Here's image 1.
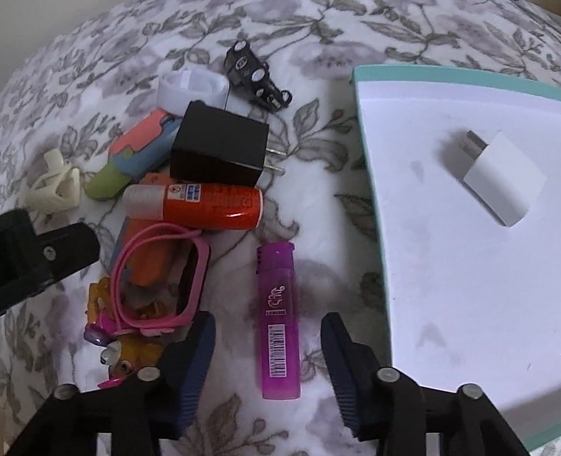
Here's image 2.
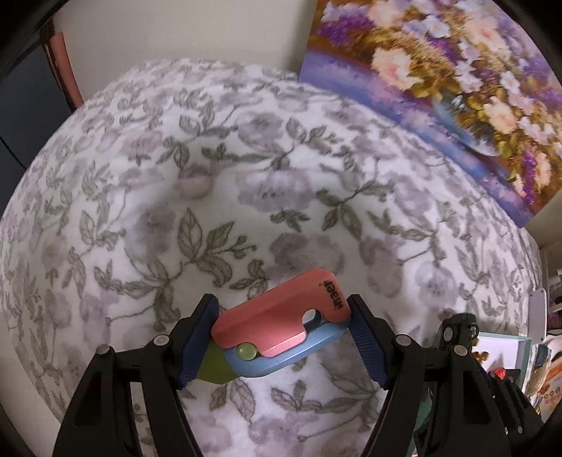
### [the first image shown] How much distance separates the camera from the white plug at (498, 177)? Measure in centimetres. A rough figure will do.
13

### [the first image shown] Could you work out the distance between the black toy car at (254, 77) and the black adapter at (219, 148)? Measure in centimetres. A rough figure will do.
6

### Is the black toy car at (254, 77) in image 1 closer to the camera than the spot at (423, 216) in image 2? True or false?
true

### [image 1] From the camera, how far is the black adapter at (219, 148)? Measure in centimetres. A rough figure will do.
15

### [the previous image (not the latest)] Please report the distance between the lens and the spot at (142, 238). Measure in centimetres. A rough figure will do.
14

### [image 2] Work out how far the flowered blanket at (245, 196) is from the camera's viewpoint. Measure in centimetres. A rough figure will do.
21

